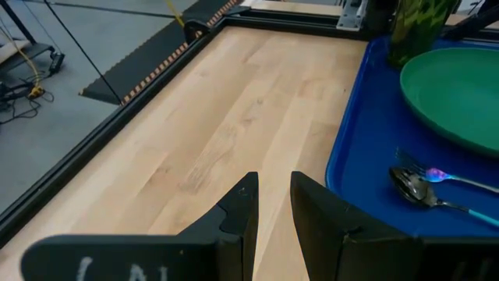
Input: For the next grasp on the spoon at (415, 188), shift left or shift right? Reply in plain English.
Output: Pretty sure it's right.
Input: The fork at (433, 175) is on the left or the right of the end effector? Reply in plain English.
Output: Should be right.
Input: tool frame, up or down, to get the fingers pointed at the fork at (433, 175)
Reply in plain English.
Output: It's down.
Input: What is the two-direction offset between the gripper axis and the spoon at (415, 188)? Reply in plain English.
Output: It's 17.8 centimetres right and 9.2 centimetres down.
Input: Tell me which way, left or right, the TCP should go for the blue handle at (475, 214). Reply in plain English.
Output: That's right.
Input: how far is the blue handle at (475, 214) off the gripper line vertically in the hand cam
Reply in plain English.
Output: Go 11.5 centimetres down.
